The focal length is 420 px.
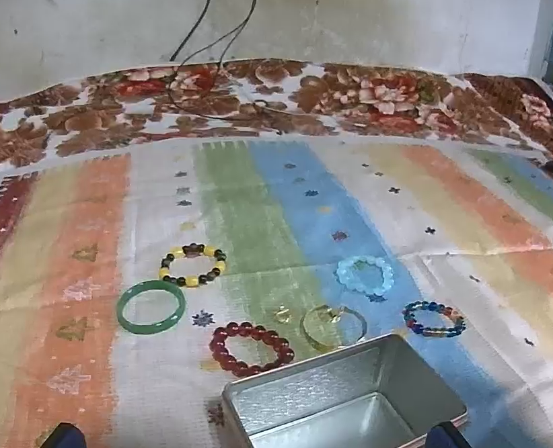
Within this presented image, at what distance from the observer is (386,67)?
1.210 m

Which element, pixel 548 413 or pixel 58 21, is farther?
pixel 58 21

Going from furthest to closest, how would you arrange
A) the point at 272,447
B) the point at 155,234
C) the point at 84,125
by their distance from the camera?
the point at 84,125 > the point at 155,234 > the point at 272,447

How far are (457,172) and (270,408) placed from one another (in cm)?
68.1

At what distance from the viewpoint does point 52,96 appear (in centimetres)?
101.9

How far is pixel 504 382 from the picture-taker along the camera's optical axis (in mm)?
331

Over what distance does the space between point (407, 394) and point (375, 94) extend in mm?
955

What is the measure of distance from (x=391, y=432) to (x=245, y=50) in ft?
3.723

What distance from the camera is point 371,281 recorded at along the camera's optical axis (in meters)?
0.470

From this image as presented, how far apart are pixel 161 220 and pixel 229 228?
98mm

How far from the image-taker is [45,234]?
52.9 centimetres

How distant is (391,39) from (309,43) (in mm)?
270

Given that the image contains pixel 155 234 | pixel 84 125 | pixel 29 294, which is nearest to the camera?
pixel 29 294

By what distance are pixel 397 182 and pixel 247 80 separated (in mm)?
588

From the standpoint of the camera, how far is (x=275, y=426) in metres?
0.290

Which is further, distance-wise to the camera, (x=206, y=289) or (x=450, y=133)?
(x=450, y=133)

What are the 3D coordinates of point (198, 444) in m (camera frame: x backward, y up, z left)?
(-0.277, -0.166, 0.060)

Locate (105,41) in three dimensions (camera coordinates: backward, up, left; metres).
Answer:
(-1.069, 0.566, 0.482)

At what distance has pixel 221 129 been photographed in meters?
0.889

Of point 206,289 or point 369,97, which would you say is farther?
point 369,97

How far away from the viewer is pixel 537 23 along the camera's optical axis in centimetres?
121.6

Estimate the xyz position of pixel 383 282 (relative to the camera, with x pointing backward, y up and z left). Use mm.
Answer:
(-470, -65, -126)

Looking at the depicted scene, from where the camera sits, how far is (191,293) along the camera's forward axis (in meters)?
0.436
